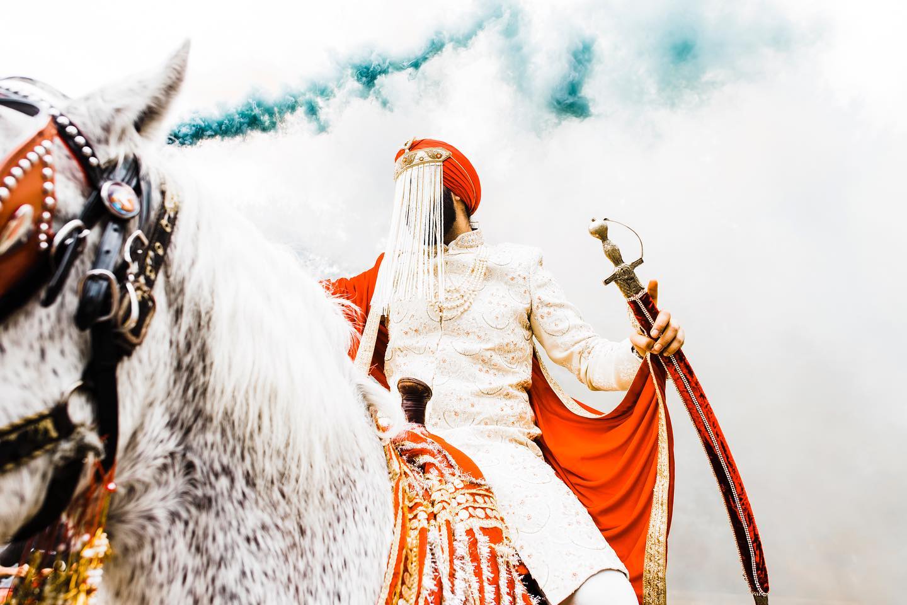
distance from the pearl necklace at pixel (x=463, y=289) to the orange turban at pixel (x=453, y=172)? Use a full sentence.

In the real scene, the pearl necklace at pixel (x=463, y=289) and the orange turban at pixel (x=453, y=172) are separated by 0.30 metres, point to point.

